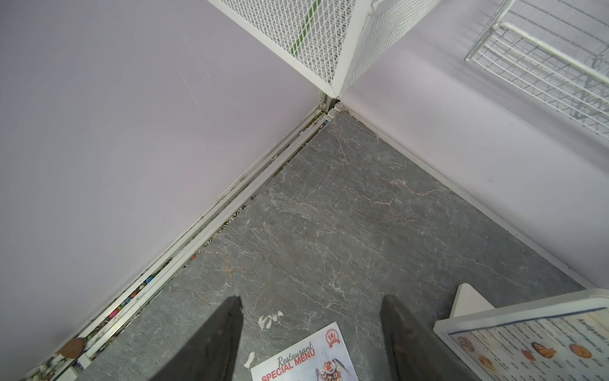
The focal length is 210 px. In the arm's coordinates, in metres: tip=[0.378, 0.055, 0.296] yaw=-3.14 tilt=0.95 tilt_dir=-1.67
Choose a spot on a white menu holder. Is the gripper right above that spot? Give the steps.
White menu holder: at (544, 339)
Going straight down, the gripper lands at: (281, 306)
Error right in the image: about 0.299 m
Error up in the image: about -0.032 m
Image right, in the arm's axes = (cos(yaw), sin(yaw)) = (cos(-3.14), sin(-3.14)) = (-1.000, -0.002)
Image up, in the arm's axes = (-sin(yaw), cos(yaw)) = (0.002, -1.000)
Move = error right * image right + error up * image up = 0.299 * (-1.000, -0.002) + (-0.032) * (0.002, -1.000) = (-0.299, 0.031) m
New position = tip + move = (0.378, 0.055) + (-0.299, 0.031) = (0.079, 0.086) m
Distance to move = sqrt((-0.299)^2 + 0.031^2) = 0.301 m
Lined up (within 0.02 m)? 0.301 >= 0.02, so no
